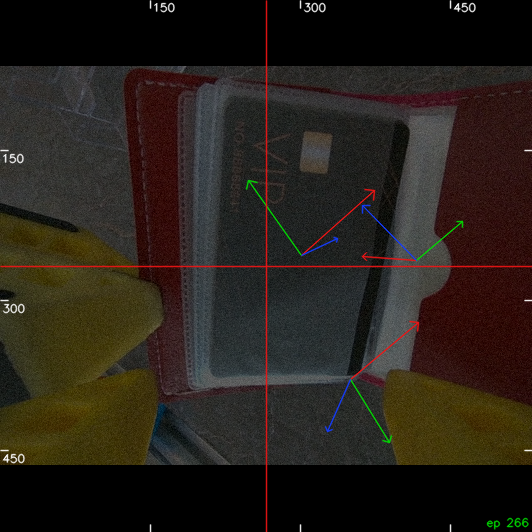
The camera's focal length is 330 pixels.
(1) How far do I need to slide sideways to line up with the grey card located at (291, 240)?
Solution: right 6 mm
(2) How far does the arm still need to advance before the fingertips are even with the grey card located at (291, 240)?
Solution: about 20 mm
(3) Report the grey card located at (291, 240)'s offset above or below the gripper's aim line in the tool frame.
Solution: up 36 mm
